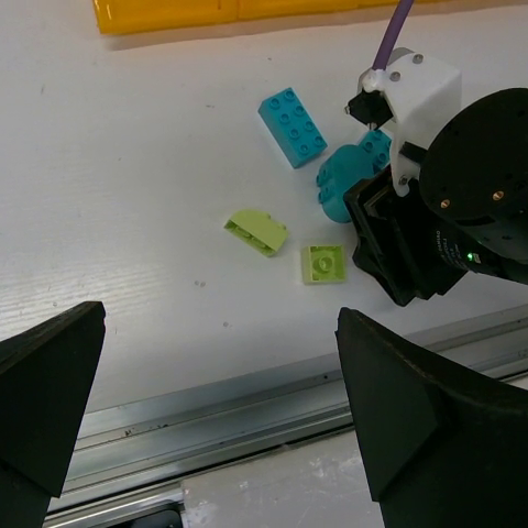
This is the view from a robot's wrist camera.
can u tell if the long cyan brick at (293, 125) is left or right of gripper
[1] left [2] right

2

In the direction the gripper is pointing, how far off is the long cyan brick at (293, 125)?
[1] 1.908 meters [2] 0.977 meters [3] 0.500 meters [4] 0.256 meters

4

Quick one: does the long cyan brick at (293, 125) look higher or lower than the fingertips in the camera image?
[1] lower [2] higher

2

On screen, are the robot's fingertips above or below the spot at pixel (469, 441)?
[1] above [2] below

1

